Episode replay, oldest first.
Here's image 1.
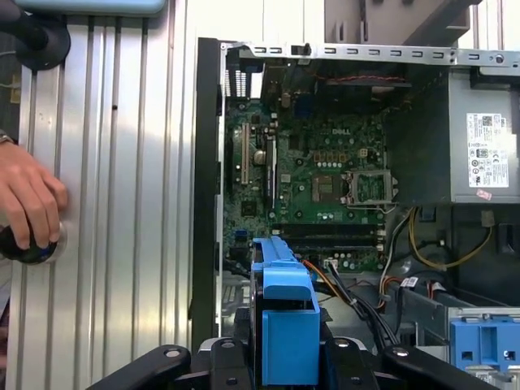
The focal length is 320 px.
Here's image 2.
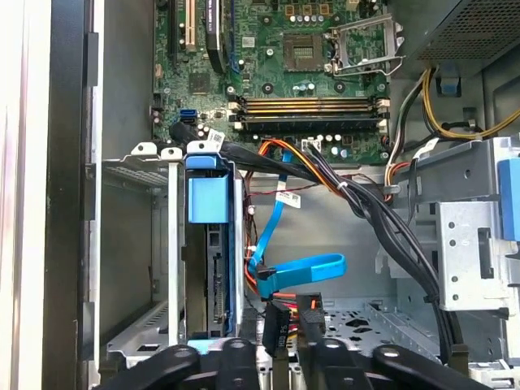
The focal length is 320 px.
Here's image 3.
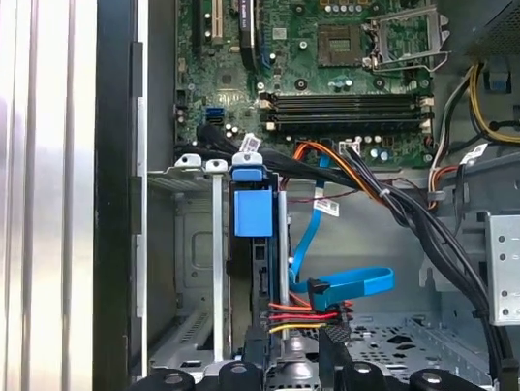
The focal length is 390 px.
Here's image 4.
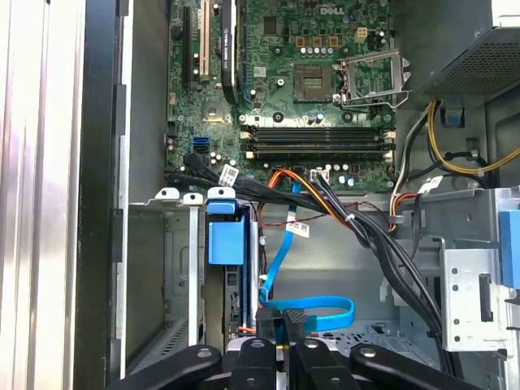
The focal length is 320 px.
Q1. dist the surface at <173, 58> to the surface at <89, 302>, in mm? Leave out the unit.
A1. 274

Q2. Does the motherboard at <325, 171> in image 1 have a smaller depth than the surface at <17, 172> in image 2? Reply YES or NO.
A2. NO.

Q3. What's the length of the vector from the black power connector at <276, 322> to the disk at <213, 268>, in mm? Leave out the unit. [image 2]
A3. 54

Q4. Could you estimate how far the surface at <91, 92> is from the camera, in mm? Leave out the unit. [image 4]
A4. 190

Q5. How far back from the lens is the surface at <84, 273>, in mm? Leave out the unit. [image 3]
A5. 380

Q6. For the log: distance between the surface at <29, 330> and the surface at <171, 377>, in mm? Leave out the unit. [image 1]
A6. 482

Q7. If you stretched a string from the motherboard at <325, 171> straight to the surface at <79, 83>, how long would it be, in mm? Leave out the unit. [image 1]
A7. 390

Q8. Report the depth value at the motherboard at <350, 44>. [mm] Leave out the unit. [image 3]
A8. 368

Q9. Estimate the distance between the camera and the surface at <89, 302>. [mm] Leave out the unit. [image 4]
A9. 182

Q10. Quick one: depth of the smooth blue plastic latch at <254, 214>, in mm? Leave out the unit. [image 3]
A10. 220

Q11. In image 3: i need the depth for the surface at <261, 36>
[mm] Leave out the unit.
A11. 348

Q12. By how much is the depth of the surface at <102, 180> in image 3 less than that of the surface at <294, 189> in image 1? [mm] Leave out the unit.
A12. 257

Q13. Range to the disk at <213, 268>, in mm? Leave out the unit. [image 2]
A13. 190

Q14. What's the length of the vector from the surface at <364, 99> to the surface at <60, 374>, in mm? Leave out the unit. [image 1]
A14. 550

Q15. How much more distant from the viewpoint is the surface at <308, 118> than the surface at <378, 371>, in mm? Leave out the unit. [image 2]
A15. 204

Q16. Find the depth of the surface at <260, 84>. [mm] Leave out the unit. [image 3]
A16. 367

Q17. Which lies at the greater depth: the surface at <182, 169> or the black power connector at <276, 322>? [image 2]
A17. surface at <182, 169>

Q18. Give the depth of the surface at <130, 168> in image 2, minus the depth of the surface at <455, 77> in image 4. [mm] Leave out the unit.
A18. -58

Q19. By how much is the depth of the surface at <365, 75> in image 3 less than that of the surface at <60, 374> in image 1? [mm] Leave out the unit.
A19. 84

